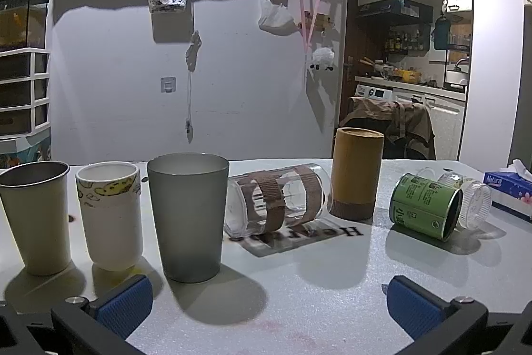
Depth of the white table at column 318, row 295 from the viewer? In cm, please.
Roughly 32.6 centimetres from the viewpoint.
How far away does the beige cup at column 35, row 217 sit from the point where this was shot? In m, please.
Around 0.283 metres.
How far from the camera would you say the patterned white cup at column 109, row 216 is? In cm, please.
Close to 30.4 centimetres.
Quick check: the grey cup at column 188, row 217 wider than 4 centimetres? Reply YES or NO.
YES.
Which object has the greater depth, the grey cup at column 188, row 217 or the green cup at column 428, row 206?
The green cup is further.
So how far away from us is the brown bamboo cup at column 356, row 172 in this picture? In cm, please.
Its depth is about 47.6 centimetres.
